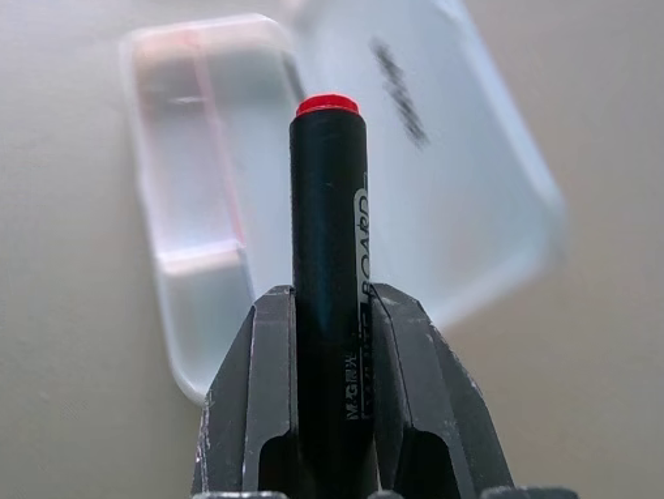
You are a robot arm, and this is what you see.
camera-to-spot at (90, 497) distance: 18 centimeters
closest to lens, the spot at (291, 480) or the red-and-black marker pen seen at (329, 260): the spot at (291, 480)
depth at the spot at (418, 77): 20 centimeters
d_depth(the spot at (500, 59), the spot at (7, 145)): 6 centimeters
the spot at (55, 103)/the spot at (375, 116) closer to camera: the spot at (375, 116)
